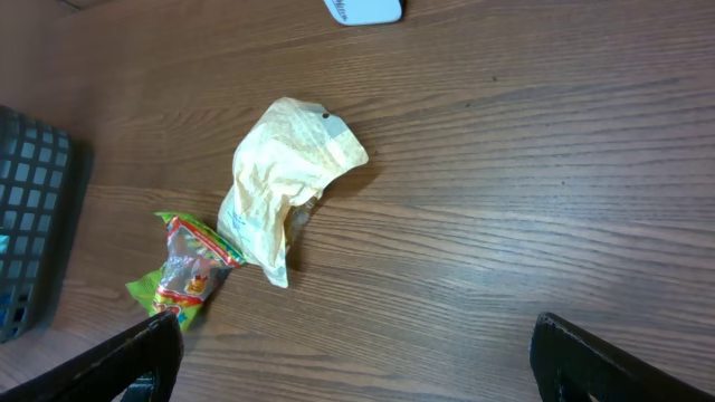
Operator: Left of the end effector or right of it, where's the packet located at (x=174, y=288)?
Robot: Left.
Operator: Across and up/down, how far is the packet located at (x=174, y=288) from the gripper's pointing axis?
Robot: 20.6 centimetres to the left, 19.3 centimetres down.
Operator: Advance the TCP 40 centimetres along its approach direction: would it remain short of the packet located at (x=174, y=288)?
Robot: No.
